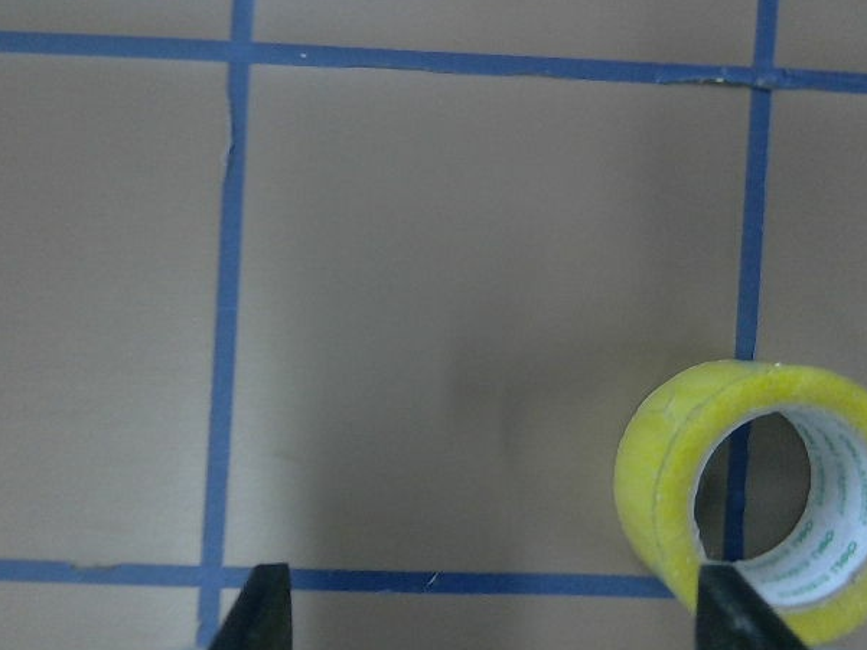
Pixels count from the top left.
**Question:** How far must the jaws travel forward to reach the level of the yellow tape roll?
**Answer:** 4.7 inches

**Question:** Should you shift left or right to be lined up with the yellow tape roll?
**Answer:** right

